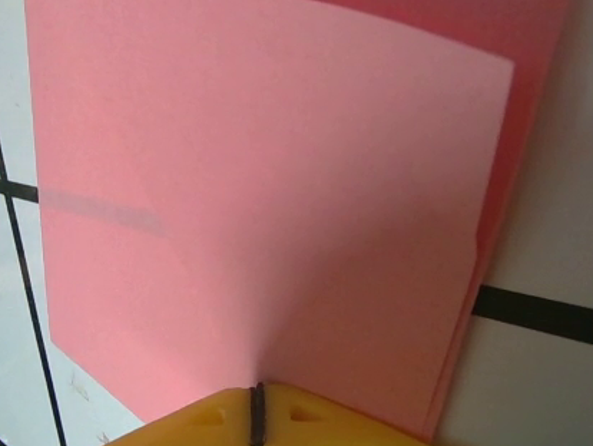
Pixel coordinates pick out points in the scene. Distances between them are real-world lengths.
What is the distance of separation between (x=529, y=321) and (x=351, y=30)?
0.124 feet

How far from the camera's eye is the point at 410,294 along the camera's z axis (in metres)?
0.07

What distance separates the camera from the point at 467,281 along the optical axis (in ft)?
0.22

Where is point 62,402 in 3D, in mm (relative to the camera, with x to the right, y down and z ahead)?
(-64, 49, 149)

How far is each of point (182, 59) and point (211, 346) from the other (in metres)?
0.05

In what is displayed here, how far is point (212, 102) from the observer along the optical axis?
82mm

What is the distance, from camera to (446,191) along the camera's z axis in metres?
0.07

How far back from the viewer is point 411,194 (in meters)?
0.07

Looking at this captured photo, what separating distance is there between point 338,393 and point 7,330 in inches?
4.60

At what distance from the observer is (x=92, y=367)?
0.431ft

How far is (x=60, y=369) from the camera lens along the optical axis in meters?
0.14

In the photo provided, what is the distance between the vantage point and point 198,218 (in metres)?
0.09

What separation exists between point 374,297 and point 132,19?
0.06m

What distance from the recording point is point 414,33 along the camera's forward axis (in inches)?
2.41

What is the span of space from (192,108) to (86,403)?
0.301 feet

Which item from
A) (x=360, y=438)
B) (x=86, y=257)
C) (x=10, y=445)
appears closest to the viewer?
(x=360, y=438)

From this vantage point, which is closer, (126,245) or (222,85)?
(222,85)

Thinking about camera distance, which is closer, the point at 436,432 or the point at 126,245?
the point at 436,432

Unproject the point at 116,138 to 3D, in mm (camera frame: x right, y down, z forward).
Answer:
(-32, -15, 99)

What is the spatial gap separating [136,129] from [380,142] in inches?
1.82

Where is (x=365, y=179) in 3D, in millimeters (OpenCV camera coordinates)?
(8, -5, 70)

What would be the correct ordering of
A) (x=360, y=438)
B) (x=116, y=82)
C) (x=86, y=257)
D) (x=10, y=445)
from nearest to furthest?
1. (x=360, y=438)
2. (x=116, y=82)
3. (x=86, y=257)
4. (x=10, y=445)

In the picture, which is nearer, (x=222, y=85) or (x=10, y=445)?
(x=222, y=85)
